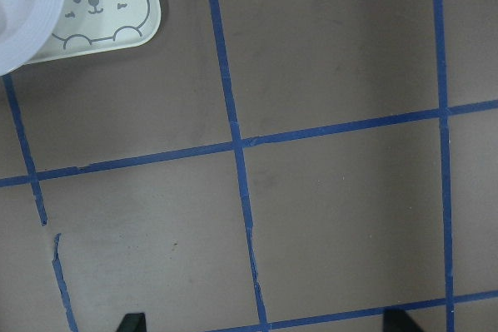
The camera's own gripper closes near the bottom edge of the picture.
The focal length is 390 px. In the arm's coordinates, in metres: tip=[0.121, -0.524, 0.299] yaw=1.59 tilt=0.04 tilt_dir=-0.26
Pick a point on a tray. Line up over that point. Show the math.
Tray: pixel (108, 15)
Spot straight below the gripper: (246, 189)
Offset right in the picture ~ -0.144 m
Offset up in the picture ~ 0.197 m
Picture right, in the arm's axes = (cos(yaw), sin(yaw)) = (cos(1.59), sin(1.59)) = (-0.019, 1.000)
Picture up, in the arm's axes = (-sin(yaw), cos(yaw)) = (-1.000, -0.019)
Move = offset right * picture right + offset up * picture up = -0.144 * (-0.019, 1.000) + 0.197 * (-1.000, -0.019) = (-0.194, -0.148) m
New position = tip + move = (0.121, -0.524) + (-0.194, -0.148) = (-0.073, -0.672) m
Length of the move = sqrt((-0.194)**2 + (-0.148)**2) = 0.244 m
Already lined up (within 0.02 m)? 0.244 >= 0.02, so no
